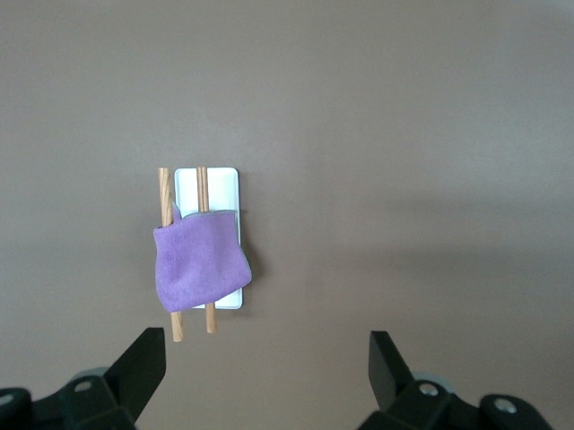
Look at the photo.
> Side of the purple cloth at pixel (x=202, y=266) with respect to the end effector: left or right?
I'd say left.
> How far is it, along the gripper's heading, from the fingertips to the purple cloth?
About 12.2 in.
